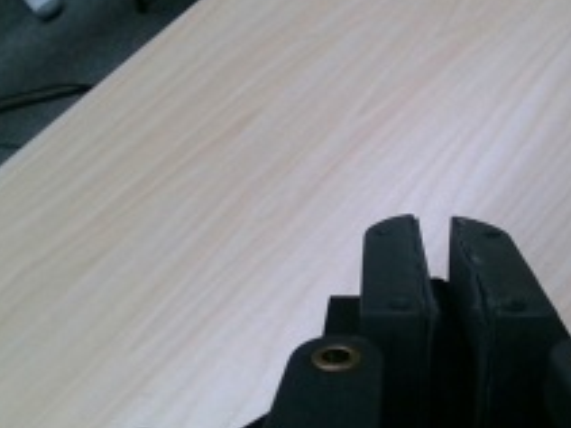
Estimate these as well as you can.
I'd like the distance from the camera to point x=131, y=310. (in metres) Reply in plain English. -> The distance between the lens and point x=131, y=310 is 0.329 metres.
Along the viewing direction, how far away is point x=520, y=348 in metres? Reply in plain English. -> From the viewpoint of this photo, point x=520, y=348 is 0.075 metres away.
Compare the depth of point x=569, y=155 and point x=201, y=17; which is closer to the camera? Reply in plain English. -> For point x=569, y=155 versus point x=201, y=17, closer to the camera is point x=569, y=155.
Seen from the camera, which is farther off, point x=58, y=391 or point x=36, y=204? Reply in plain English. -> Given point x=58, y=391 and point x=36, y=204, the farther one from the lens is point x=36, y=204.
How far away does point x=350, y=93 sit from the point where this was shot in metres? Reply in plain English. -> The camera is separated from point x=350, y=93 by 0.352 metres.
